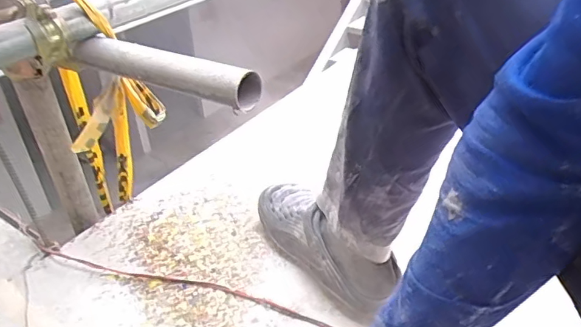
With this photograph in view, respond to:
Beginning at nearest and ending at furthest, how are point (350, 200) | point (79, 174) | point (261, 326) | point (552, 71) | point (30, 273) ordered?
point (552, 71) → point (350, 200) → point (261, 326) → point (30, 273) → point (79, 174)

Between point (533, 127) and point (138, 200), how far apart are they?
0.731 m

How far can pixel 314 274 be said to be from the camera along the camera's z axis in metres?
0.706

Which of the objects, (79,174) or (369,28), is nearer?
(369,28)

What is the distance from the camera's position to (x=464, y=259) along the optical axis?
1.094 ft

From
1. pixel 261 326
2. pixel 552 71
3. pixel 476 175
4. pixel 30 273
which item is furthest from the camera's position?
pixel 30 273

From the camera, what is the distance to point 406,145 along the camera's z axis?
0.506 metres

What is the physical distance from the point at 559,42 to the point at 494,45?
0.130 metres

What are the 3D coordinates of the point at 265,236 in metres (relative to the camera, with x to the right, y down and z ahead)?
(-0.043, 0.122, 0.798)

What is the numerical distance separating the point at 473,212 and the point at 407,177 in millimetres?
218

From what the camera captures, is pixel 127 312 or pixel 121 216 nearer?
pixel 127 312

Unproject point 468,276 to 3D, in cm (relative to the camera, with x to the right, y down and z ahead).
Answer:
(12.6, 8.0, 33.5)

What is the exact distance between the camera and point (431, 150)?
20.25 inches

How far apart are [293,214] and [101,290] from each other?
0.311m

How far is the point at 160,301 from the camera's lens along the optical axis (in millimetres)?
691

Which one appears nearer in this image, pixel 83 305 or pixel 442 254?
pixel 442 254

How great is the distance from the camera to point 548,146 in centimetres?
28.9

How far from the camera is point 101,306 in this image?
0.688 metres

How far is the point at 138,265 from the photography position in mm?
749

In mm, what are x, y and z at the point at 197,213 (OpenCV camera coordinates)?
(-167, 90, 852)

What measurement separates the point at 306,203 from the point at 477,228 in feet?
1.401

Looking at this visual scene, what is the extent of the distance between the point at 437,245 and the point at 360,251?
0.279 metres

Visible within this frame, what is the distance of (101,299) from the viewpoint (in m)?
0.696
